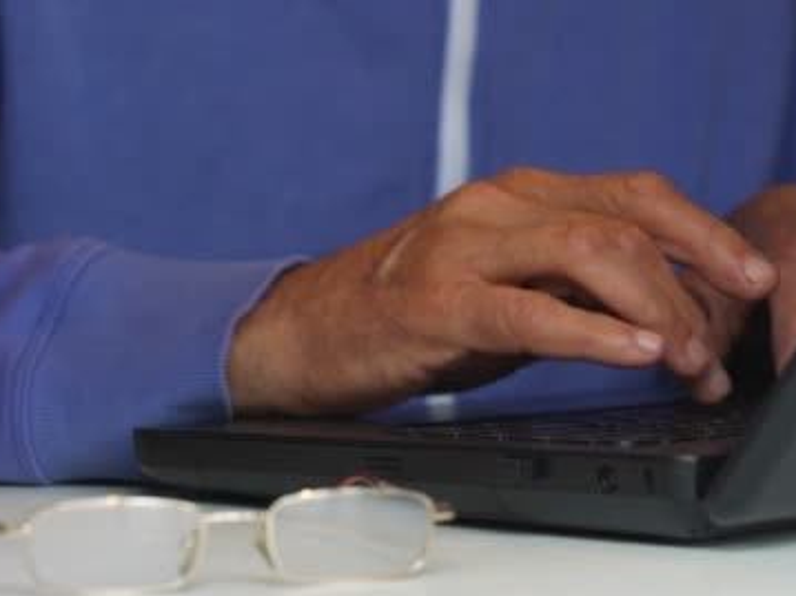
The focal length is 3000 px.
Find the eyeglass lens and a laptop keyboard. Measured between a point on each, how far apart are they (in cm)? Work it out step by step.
Eyeglass lens: at (114, 546), depth ≈ 90.5 cm
Laptop keyboard: at (604, 428), depth ≈ 107.6 cm
Difference in the image plane ≈ 16.3 cm
Depth difference = 107.6 − 90.5 = 17.1 cm
Total distance = √(difference in the image plane² + depth difference²) = √(16.3² + 17.1²) = 23.6 cm
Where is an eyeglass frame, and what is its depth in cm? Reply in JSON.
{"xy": [200, 530], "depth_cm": 89.8}
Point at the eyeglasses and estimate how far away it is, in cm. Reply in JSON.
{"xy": [182, 537], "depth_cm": 90.3}
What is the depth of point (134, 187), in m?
1.596
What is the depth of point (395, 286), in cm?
117.3
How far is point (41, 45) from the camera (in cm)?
153.6
